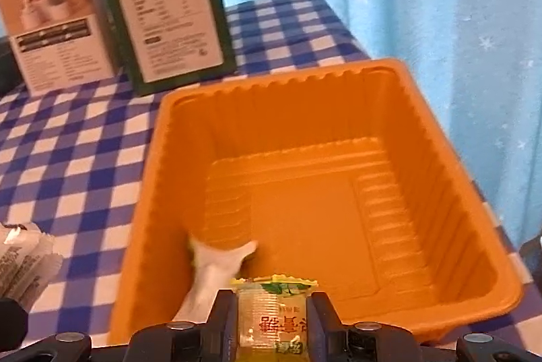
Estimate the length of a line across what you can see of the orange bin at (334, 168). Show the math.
Physical size: about 21.9 cm
Edge pixels: (138, 202), (481, 199)
Size in pixels = sqrt((481 - 138)^2 + (202 - 199)^2) = 343 px
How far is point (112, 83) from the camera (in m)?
0.624
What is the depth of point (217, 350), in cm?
9.3
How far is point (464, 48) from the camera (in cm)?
83.8
